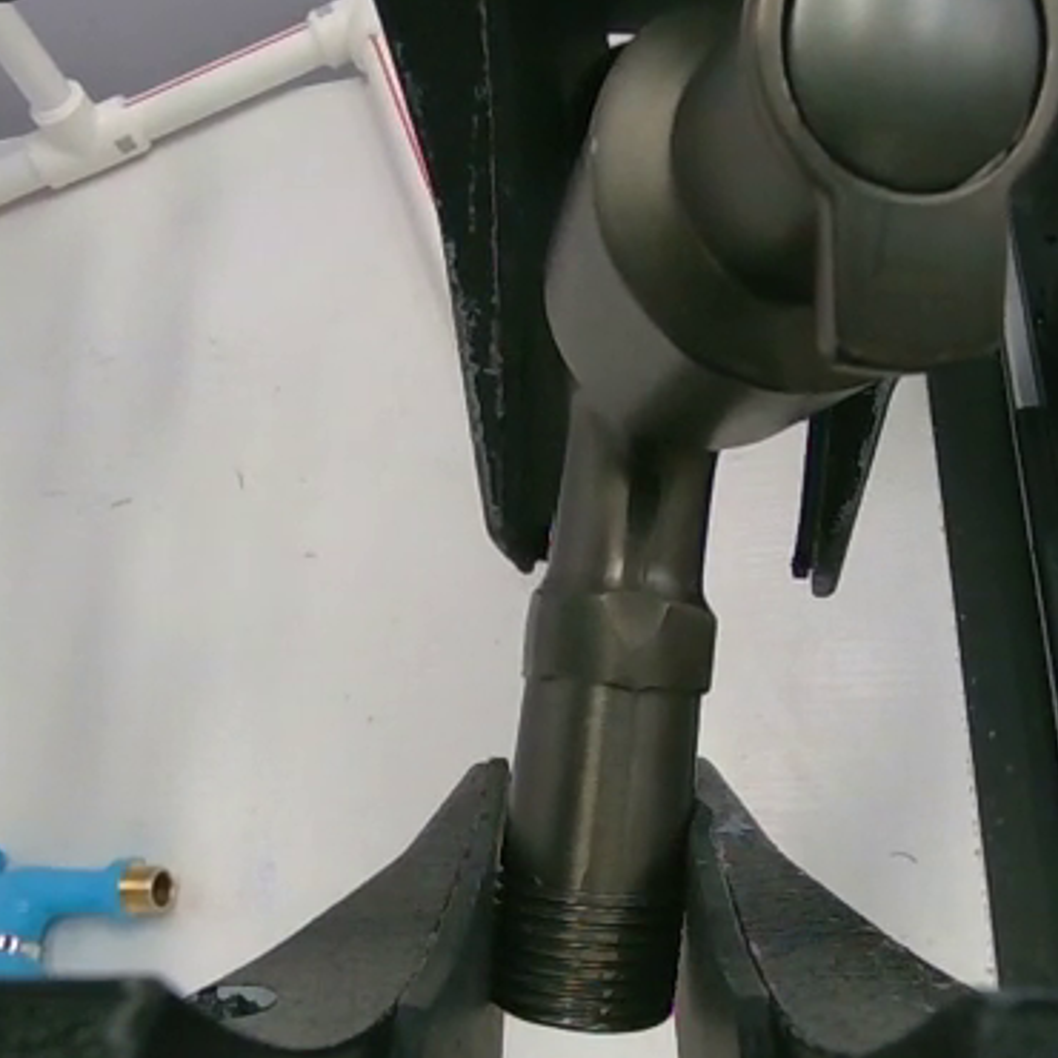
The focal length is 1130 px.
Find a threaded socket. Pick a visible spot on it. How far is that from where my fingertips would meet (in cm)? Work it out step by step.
Where the fingertips would meet: at (595, 784), depth ≈ 14.9 cm
Threaded socket: at (584, 965), depth ≈ 11.6 cm
Ahead = object depth − fingertip depth = 11.6 − 14.9 = -3.3 cm
Right of the fingertips ≈ -0.1 cm
Down from the fingertips ≈ 1.5 cm
Total distance = √(ahead² + right² + down²) = √((-3.3)² + (-0.1)² + 1.5²) = 3.6 cm
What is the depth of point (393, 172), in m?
0.642
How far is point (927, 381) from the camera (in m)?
0.519
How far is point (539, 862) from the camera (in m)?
0.119
